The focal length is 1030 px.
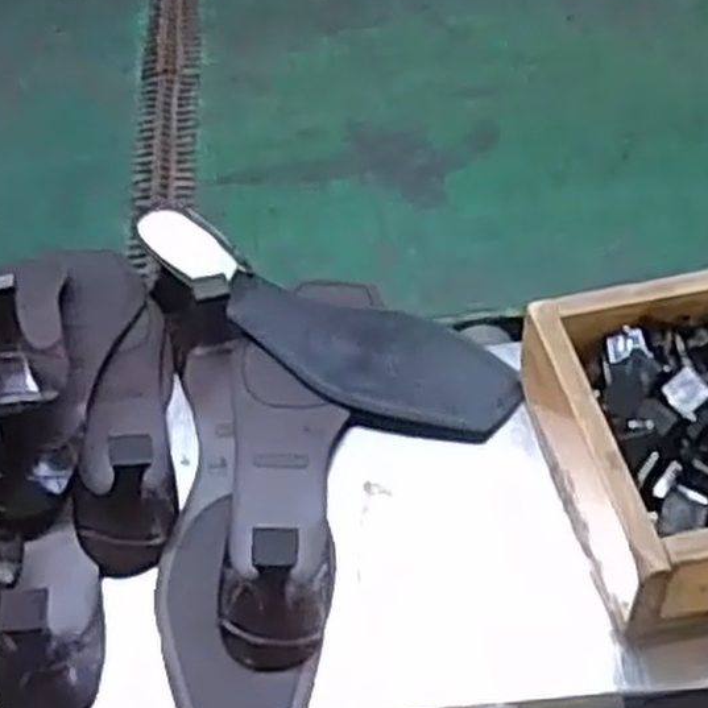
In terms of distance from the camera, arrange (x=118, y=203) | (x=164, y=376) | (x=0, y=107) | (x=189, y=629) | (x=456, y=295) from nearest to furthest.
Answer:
(x=189, y=629), (x=164, y=376), (x=456, y=295), (x=118, y=203), (x=0, y=107)

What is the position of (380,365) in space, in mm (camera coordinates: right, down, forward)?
(14, 6, 558)

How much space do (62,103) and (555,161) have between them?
0.383m

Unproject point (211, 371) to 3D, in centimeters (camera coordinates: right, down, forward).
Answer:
(-7.8, 0.9, 56.2)

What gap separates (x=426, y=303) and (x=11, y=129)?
1.221 ft

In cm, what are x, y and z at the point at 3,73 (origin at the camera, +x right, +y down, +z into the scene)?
(-29.8, -23.8, 85.1)

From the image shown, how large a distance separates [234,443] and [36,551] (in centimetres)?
10.8

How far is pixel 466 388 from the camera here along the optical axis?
1.801 ft

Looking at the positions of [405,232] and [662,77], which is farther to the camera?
[662,77]

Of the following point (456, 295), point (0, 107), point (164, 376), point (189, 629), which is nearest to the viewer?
point (189, 629)

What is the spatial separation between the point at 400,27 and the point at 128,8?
24.4 centimetres

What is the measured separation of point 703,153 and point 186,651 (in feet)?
1.564

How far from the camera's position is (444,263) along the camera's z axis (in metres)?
0.640

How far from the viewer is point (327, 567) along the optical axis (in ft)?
1.577

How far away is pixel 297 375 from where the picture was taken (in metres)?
0.547

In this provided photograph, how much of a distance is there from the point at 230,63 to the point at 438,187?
22.3 cm

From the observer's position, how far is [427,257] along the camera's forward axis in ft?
2.105

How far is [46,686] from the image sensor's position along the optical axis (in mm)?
448

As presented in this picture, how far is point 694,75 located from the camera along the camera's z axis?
745 mm

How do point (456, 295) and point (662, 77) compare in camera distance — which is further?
point (662, 77)

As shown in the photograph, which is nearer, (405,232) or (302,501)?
(302,501)

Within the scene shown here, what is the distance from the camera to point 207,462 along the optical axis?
1.706ft

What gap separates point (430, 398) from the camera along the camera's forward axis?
1.770ft
